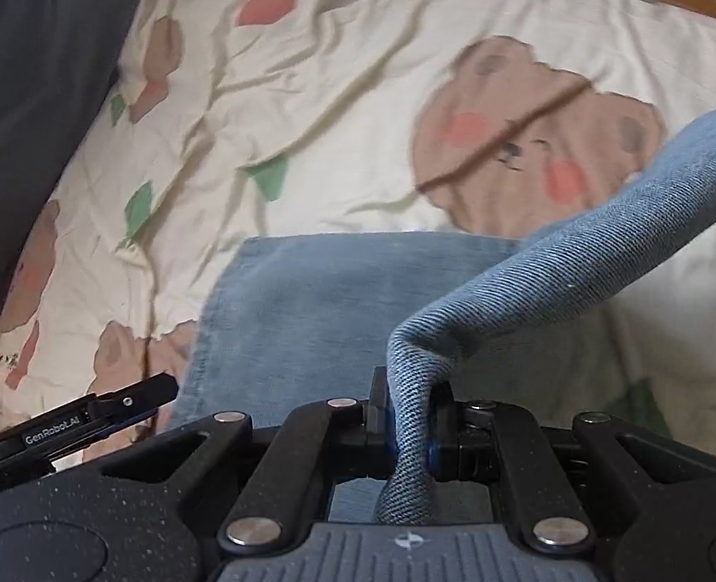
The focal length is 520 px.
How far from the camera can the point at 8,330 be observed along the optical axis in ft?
2.10

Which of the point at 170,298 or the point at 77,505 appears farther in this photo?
the point at 170,298

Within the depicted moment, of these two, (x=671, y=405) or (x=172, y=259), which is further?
(x=172, y=259)

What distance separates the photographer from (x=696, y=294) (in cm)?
33.5

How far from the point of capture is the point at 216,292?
43.6 cm

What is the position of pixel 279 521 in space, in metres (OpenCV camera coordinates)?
(-0.011, 0.030, 0.064)

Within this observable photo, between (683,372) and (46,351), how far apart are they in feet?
2.27

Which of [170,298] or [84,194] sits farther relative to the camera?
[84,194]

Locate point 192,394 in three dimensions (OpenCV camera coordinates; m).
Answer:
(-0.134, 0.084, 0.407)

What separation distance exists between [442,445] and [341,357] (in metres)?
0.28

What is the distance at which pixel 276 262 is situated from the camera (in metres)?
0.43

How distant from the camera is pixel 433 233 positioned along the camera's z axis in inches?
15.71

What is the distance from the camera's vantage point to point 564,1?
17.91 inches

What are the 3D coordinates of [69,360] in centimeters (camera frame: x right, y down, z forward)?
(-35.1, 8.7, 56.8)

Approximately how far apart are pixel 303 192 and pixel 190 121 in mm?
186

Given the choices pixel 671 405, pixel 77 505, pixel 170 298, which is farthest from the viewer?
pixel 170 298

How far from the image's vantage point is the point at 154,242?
1.829 ft

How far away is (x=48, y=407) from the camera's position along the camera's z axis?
1.824ft

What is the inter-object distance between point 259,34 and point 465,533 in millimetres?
610

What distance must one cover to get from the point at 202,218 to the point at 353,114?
194mm

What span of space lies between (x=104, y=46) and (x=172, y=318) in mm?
416

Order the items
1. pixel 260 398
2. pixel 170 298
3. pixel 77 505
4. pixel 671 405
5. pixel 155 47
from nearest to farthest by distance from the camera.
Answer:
pixel 77 505, pixel 671 405, pixel 260 398, pixel 170 298, pixel 155 47

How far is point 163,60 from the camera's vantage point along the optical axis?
618mm
